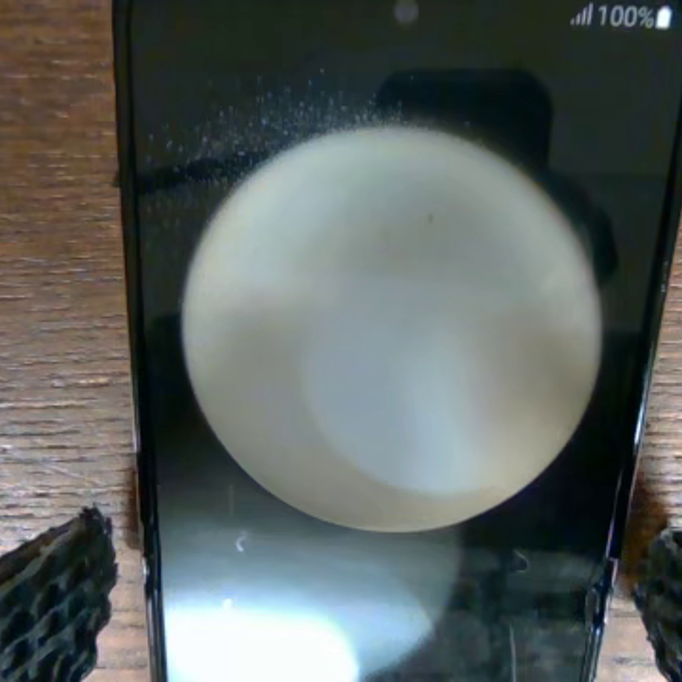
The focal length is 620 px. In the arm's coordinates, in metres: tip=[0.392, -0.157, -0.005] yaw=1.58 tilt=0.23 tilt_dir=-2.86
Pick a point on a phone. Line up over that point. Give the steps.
Phone: pixel (294, 595)
Going straight down, the gripper lands at: (383, 557)
Error right in the image ≈ -0.014 m
Error up in the image ≈ -0.007 m
Image right, in the arm's axes = (cos(yaw), sin(yaw)) = (cos(1.58), sin(1.58)) = (-0.009, 1.000)
Image up, in the arm's axes = (-sin(yaw), cos(yaw)) = (-1.000, -0.009)
Move = error right · image right + error up · image up = -0.014 · (-0.009, 1.000) + (-0.007) · (-1.000, -0.009) = (0.007, -0.014) m
Goal = tip + move = (0.392, -0.157) + (0.007, -0.014) = (0.399, -0.171) m
Length of the move = √(0.007² + (-0.014)²) = 0.016 m
Lined up before moving (within 0.02 m)? 0.016 < 0.02, so yes
